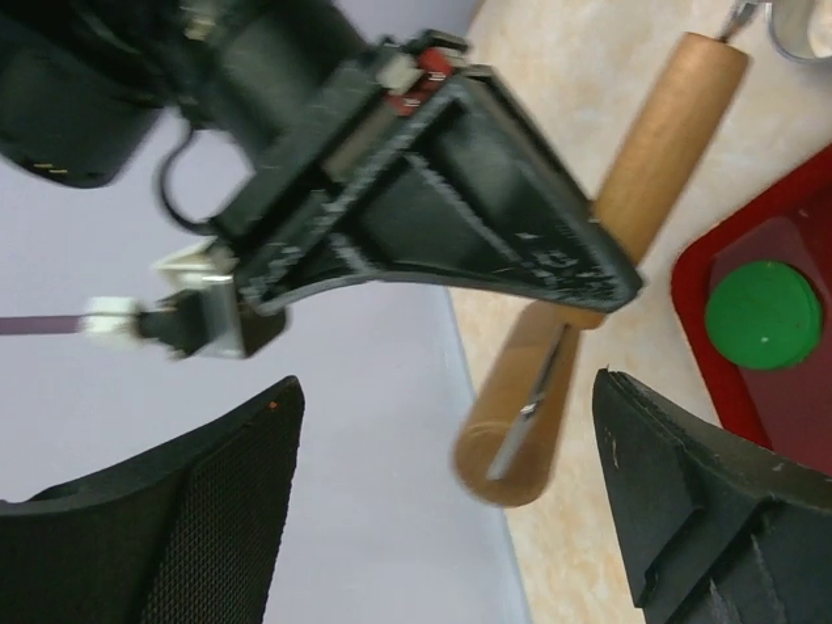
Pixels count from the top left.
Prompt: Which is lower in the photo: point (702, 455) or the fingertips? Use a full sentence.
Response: In the photo, point (702, 455) appears lower than the fingertips.

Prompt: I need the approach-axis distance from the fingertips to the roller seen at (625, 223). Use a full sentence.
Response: The along-axis distance from the fingertips to the roller seen at (625, 223) works out to 4 centimeters.

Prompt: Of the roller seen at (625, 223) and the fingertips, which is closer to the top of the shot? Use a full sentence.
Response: The roller seen at (625, 223) is nearer the top of the shot than the fingertips.

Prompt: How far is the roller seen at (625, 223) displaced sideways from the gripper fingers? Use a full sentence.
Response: Relative to the jaws, the side-to-side position of the roller seen at (625, 223) is 5 centimeters right.

